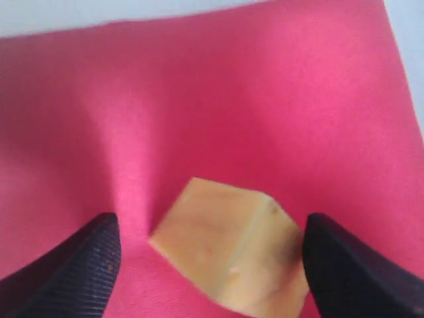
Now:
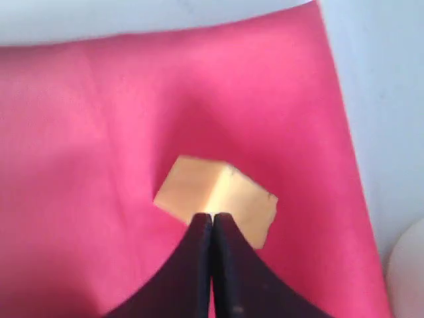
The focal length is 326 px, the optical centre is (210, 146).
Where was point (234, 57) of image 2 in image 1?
[267, 46]
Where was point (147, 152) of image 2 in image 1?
[150, 174]
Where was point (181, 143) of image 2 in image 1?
[197, 162]
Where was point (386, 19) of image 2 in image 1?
out of view
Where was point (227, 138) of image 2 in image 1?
[259, 155]
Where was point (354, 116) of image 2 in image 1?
[421, 123]
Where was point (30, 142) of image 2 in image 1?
out of view
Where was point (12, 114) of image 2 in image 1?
out of view
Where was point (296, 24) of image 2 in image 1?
[348, 2]
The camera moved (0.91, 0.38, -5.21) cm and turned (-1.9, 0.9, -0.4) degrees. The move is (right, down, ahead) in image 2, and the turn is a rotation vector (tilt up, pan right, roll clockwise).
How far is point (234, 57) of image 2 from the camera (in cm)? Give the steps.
Match in image 1: (267, 46)
Lens distortion: small
Without the rotation = (267, 46) rotated by (1.9, -0.9, 0.4) degrees = (263, 35)
Parallax in x = 263 - 234 = 29 px
Pixels from centre = 263 - 210 = 53 px
Depth = (focal length · move right - pixels from centre · move ahead) / parallax = (326 · 0.91 - 53 · (-5.21)) / 29 = (296.66 - (-276.13)) / 29 = 572.79 / 29 = 19.8 cm
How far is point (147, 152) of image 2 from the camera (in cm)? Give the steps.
Match in image 1: (150, 174)
Lens distortion: small
Without the rotation = (150, 174) rotated by (1.9, -0.9, 0.4) degrees = (145, 163)
Parallax in y = 163 - 152 = 11 px
Pixels from centre = 163 - 146 = 17 px
Depth = (focal length · move down - pixels from centre · move ahead) / parallax = (326 · 0.38 - 17 · (-5.21)) / 11 = (123.88 - (-88.57)) / 11 = 212.45 / 11 = 19.3 cm
